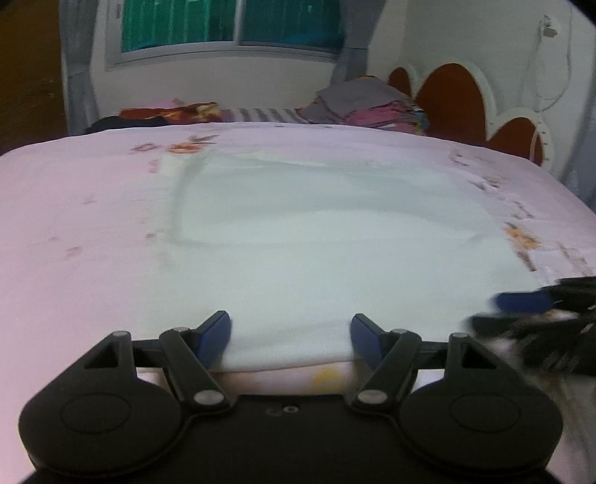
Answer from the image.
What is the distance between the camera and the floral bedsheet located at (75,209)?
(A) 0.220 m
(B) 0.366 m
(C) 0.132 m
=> (A)
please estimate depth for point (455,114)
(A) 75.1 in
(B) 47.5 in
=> (B)
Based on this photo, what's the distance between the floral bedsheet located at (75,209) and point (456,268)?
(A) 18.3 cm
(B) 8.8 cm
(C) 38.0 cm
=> (C)
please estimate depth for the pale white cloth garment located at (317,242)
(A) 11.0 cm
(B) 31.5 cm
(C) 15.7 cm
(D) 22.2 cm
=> (D)
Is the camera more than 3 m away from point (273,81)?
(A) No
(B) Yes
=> (A)
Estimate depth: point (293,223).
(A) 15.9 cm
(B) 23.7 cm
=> (B)
